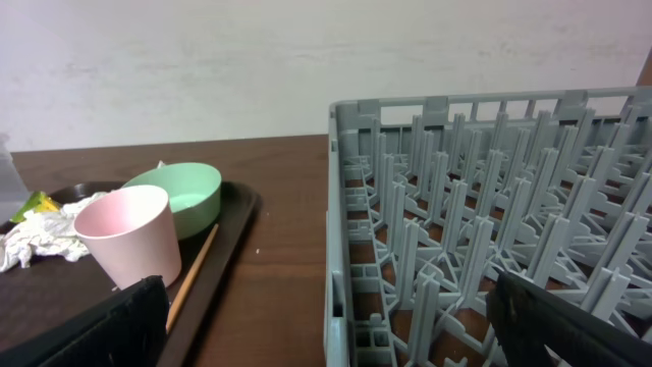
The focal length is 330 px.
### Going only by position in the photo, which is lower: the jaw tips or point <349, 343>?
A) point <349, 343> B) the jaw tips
A

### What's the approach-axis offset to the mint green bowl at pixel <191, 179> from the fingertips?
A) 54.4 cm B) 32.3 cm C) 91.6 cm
B

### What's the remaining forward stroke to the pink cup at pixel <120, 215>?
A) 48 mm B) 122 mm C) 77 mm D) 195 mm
D

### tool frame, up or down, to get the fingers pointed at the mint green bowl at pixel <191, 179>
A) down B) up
A

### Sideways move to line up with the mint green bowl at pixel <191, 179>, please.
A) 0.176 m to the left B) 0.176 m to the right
A

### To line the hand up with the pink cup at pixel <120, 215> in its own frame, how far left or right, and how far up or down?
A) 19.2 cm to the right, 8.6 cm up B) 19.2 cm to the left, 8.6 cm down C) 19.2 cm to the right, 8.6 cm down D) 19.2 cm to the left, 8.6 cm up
B

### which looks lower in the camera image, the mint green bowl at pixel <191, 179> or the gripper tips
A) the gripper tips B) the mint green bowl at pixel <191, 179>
A

